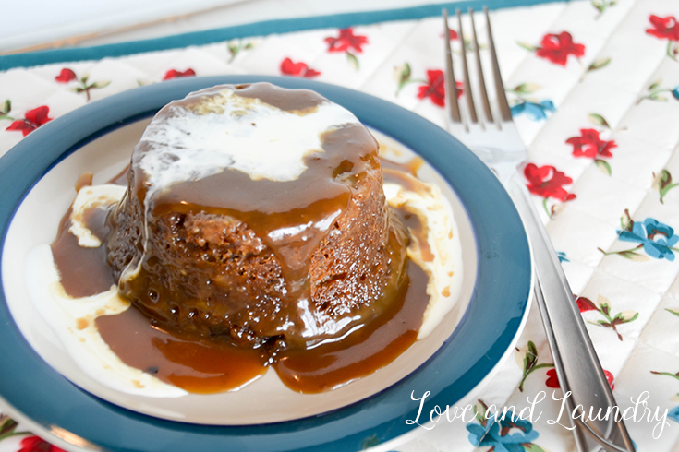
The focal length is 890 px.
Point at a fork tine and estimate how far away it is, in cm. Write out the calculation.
Position in the image: (497, 75)
Edges: (484, 6), (506, 120)
Size in the image = sqrt((506 - 484)**2 + (120 - 6)**2) = 116 px
Actual size ~ 4.1 cm
Depth = focal length * actual size / size in the image = 890 * 4.1 / 116 = 31.5 cm
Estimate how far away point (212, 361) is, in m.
0.23
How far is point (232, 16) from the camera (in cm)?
38.0
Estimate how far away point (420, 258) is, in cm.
26.6
